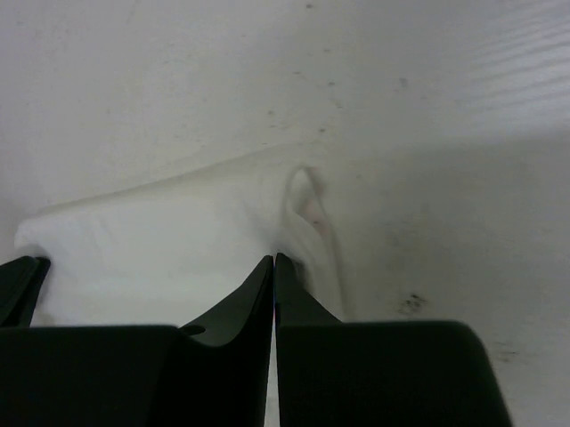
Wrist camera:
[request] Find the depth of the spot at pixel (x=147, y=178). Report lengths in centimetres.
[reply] 22.0 centimetres
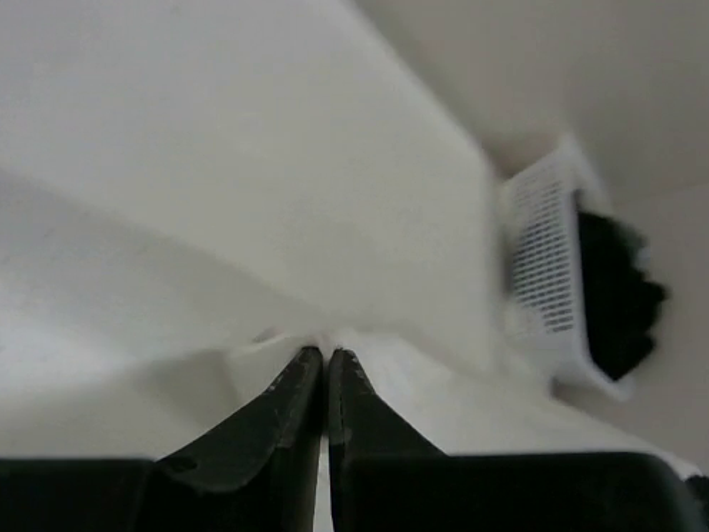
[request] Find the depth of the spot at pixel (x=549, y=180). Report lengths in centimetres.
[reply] 79.7 centimetres
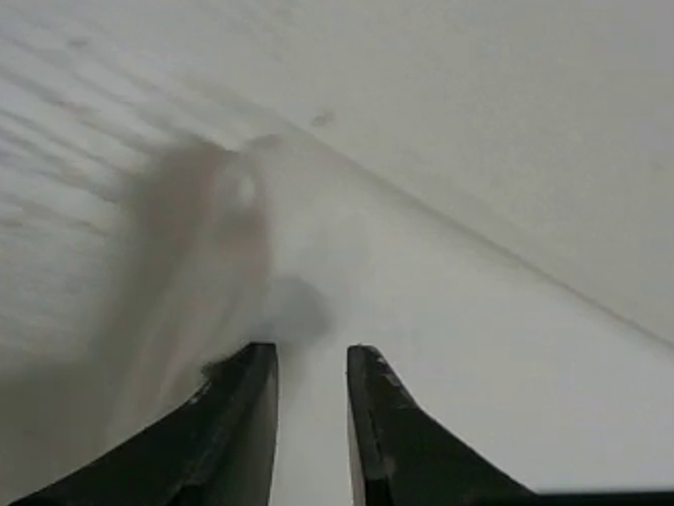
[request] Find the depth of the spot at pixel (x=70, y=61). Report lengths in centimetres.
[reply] 13.5 centimetres
